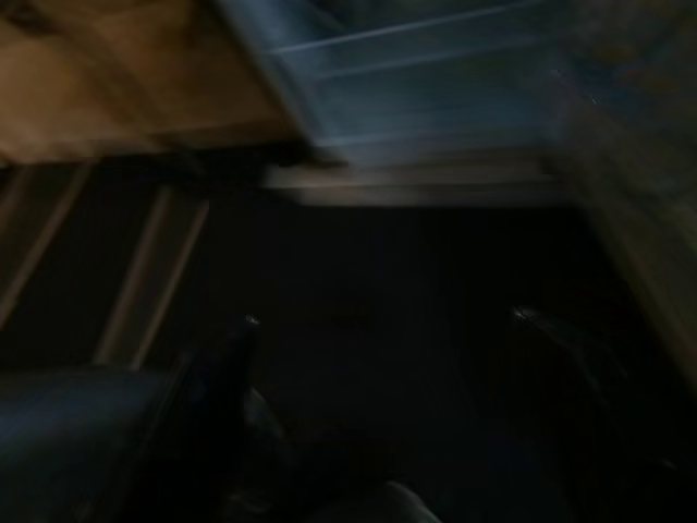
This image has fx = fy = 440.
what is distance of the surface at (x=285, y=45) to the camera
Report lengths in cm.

62.0

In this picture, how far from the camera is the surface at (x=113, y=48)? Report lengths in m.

0.894

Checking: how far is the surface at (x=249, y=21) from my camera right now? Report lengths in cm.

60.9

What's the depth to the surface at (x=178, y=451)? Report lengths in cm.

6.7

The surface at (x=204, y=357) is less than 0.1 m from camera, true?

Yes.

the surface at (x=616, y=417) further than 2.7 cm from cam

Yes.

